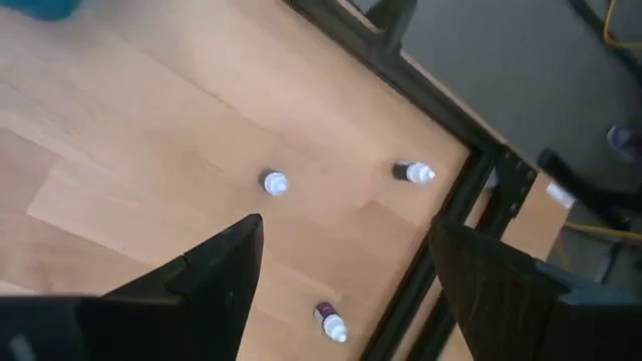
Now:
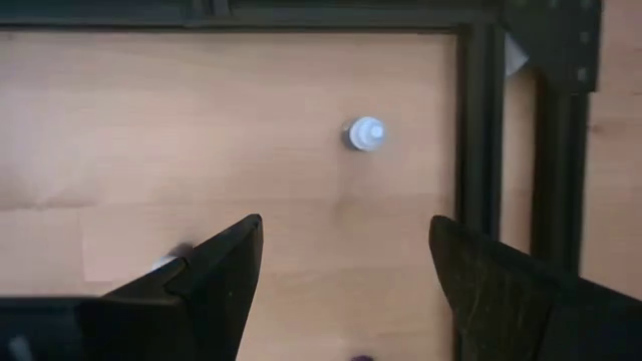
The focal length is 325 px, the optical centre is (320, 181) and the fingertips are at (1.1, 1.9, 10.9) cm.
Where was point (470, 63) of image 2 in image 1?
[472, 169]
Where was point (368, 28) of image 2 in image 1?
[438, 120]
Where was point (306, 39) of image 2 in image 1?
[405, 103]
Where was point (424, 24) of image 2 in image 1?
[465, 137]
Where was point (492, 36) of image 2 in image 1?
[488, 163]
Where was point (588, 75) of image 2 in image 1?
[515, 209]
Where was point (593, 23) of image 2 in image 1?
[528, 186]
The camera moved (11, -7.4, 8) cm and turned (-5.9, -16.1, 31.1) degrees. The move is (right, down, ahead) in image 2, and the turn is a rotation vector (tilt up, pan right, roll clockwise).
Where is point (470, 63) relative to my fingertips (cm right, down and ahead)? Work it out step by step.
In image 1: (472, 169)
Lens distortion: small
Corrected for the turn = (472, 169) rotated by (5.9, 16.1, -31.1) degrees = (558, 9)
Disparity in x = 558 - 470 = 88 px
Pixels from centre = 558 - 320 = 238 px
Depth = (focal length * move right - pixels from centre * move ahead) / disparity = (325 * 11 - 238 * 8) / 88 = (3575 - 1904) / 88 = 1671 / 88 = 19.0 cm
Right of the camera = (x - centre x) * depth / focal length = (470 - 320) * 19.0 / 325 = 8.8 cm
Down from the camera = (y - centre y) * depth / focal length = (63 - 181) * 19.0 / 325 = -6.9 cm
From the fingertips = (right, down, depth) - fingertips = (8.8, -6.9, 19.0) - (1.1, 1.9, 10.9) = (7.7, -8.8, 8.1) cm
If I closed now, would that point be between the fingertips? no
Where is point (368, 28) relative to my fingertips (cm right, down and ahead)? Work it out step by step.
In image 1: (438, 120)
Lens distortion: small
Corrected for the turn = (438, 120) rotated by (5.9, 16.1, -31.1) degrees = (487, -15)
Disparity in x = 487 - 368 = 119 px
Pixels from centre = 487 - 320 = 167 px
Depth = (focal length * move right - pixels from centre * move ahead) / disparity = (325 * 11 - 167 * 8) / 119 = (3575 - 1336) / 119 = 2239 / 119 = 18.8 cm
Right of the camera = (x - centre x) * depth / focal length = (368 - 320) * 18.8 / 325 = 2.8 cm
Down from the camera = (y - centre y) * depth / focal length = (28 - 181) * 18.8 / 325 = -8.9 cm
From the fingertips = (right, down, depth) - fingertips = (2.8, -8.9, 18.8) - (1.1, 1.9, 10.9) = (1.7, -10.8, 7.9) cm
If I closed now, would that point be between the fingertips? no
